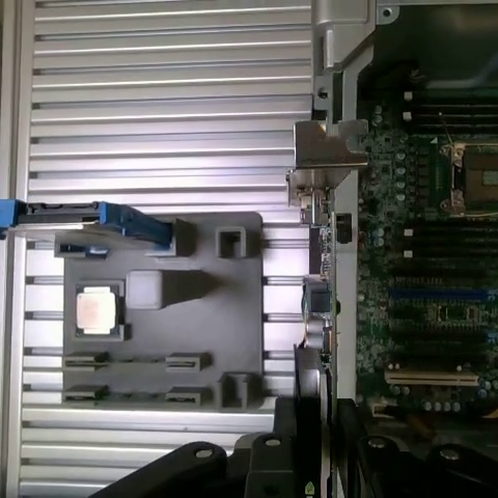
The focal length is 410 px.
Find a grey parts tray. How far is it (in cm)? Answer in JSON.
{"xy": [186, 350], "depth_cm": 43.4}
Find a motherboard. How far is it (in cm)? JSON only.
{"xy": [488, 187], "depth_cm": 40.3}
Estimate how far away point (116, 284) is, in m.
0.434
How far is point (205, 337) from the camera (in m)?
0.434
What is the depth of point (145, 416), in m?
0.437
